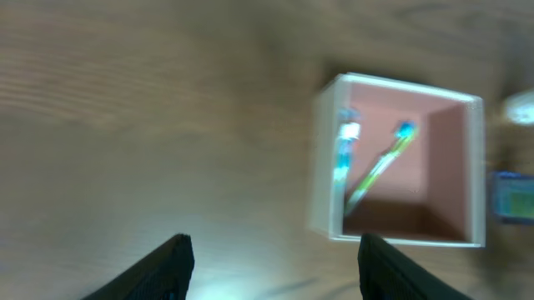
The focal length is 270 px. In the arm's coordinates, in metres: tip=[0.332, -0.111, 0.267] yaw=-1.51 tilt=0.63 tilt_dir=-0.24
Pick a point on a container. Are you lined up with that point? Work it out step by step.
Container: pixel (421, 207)
Spot straight below the gripper: (224, 203)
Error right in the image: about 0.302 m
Error up in the image: about -0.006 m
Image right, in the arm's axes = (cos(yaw), sin(yaw)) = (cos(-1.51), sin(-1.51)) = (0.061, -0.998)
Image up, in the arm's axes = (-sin(yaw), cos(yaw)) = (0.998, 0.061)
Move = error right * image right + error up * image up = 0.302 * (0.061, -0.998) + (-0.006) * (0.998, 0.061) = (0.012, -0.302) m
Goal = tip + move = (0.332, -0.111) + (0.012, -0.302) = (0.344, -0.413) m
Length of the move = sqrt(0.012^2 + (-0.302)^2) = 0.302 m
Lined up (within 0.02 m)? 0.302 >= 0.02, so no
